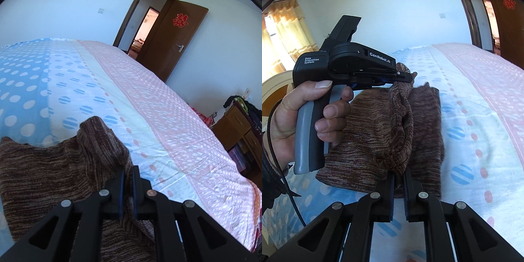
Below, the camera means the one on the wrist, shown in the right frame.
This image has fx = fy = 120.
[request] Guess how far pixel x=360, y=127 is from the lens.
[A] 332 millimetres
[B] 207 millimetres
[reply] [B] 207 millimetres
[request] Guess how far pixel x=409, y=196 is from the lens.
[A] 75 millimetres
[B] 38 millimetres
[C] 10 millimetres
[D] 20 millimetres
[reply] [A] 75 millimetres
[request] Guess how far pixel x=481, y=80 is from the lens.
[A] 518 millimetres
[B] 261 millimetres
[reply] [B] 261 millimetres
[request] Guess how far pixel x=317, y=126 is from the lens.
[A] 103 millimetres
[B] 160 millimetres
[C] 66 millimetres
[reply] [A] 103 millimetres
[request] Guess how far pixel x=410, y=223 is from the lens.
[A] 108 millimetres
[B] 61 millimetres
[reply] [A] 108 millimetres
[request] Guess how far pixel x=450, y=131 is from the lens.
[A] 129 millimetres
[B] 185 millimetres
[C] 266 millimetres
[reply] [B] 185 millimetres
